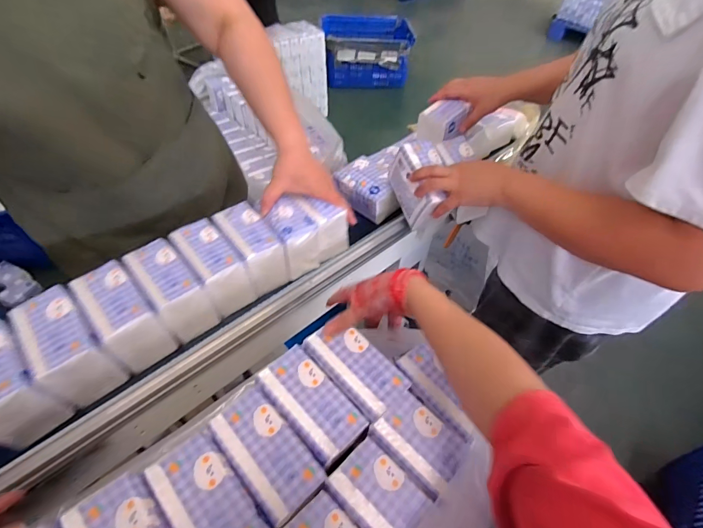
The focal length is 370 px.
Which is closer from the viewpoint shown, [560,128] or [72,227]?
[560,128]

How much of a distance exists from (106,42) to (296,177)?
296 mm

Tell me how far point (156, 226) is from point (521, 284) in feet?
2.249

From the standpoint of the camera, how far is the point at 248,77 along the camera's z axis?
0.601 meters

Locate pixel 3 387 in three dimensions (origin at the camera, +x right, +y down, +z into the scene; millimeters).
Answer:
(-361, 129, 389)

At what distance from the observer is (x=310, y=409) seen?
0.384 metres

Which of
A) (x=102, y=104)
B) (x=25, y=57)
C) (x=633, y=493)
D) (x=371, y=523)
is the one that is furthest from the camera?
(x=102, y=104)

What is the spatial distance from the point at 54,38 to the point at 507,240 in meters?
0.719

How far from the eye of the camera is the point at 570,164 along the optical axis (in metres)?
0.486

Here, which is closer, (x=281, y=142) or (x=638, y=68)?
(x=638, y=68)

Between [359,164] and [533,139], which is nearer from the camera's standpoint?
[533,139]

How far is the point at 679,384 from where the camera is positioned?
4.795ft

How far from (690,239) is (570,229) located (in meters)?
0.117

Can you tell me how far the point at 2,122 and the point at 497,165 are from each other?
0.662 m

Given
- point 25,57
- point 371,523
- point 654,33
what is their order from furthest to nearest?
point 25,57
point 654,33
point 371,523

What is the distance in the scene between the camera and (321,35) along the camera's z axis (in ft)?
7.668

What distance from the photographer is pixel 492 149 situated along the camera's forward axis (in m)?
0.870

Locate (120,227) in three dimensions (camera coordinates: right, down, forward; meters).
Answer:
(-0.403, -0.062, 0.658)

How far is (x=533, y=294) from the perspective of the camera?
0.635 metres

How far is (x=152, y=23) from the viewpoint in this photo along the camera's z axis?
557 millimetres

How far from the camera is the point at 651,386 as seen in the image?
1.453 metres

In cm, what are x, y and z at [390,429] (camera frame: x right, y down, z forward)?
(4.1, 17.3, 37.4)

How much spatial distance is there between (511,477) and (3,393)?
49.0 cm
